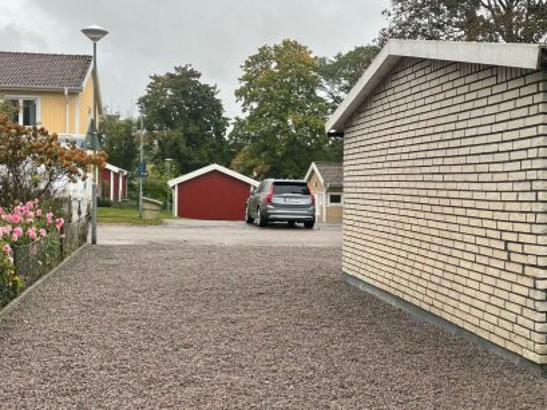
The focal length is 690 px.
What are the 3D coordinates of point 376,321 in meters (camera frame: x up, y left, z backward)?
(-1.36, -1.20, -8.08)

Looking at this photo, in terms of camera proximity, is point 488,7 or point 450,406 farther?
point 488,7

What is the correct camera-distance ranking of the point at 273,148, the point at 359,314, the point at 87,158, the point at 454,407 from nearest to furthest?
the point at 454,407 → the point at 359,314 → the point at 87,158 → the point at 273,148

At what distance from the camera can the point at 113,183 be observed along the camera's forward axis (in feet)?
165

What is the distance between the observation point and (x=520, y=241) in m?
5.87

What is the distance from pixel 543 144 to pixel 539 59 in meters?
0.73

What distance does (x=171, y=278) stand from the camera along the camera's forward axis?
37.5ft

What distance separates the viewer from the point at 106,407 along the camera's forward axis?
4.85m

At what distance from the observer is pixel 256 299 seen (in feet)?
31.1

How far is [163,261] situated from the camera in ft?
45.5

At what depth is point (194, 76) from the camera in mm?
66193

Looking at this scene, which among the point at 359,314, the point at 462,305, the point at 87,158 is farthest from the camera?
the point at 87,158

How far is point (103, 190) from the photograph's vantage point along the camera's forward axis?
47.1m

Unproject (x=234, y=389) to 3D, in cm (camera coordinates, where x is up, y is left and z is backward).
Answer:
(-141, 30, -533)

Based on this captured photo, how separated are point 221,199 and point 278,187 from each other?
54.1 ft

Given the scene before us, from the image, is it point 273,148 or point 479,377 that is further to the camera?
point 273,148

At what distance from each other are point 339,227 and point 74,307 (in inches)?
887

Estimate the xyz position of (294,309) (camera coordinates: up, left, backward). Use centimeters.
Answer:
(-133, -27, -883)

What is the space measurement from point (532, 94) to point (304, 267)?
7.94 metres

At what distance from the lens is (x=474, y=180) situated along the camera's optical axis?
6789 millimetres

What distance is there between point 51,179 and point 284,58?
140 feet

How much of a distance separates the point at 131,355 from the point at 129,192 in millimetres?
47462
